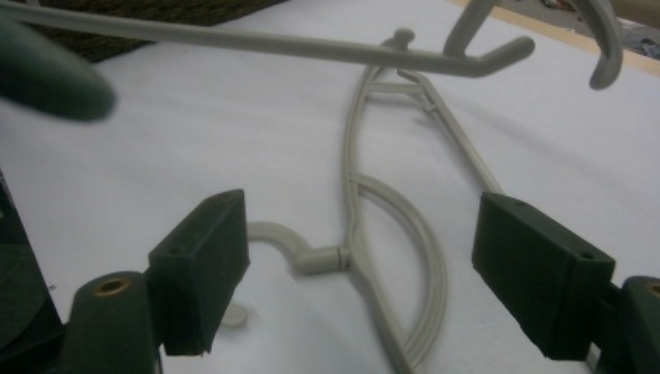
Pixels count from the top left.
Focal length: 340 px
Work out how far the spot at pixel x=435, y=112 is from the camera's viewpoint. -> Approximately 0.280 m.
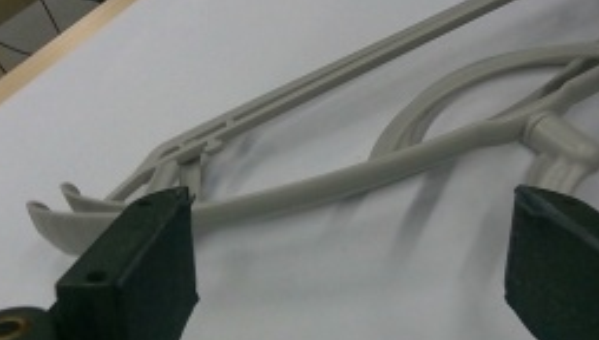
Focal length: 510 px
Work out how far the spot at pixel x=468, y=55 is from the camera's viewpoint. -> Approximately 0.291 m.
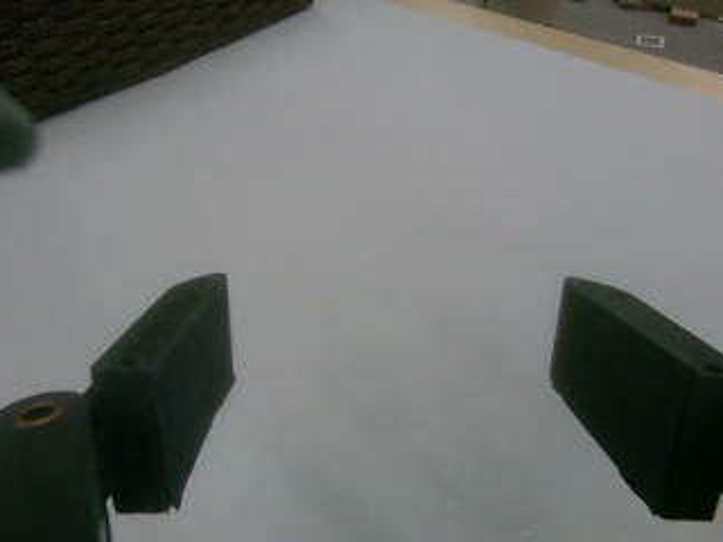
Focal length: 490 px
Work out how far the spot at pixel x=340, y=132 is from the camera's viewpoint. -> Approximately 0.328 m.
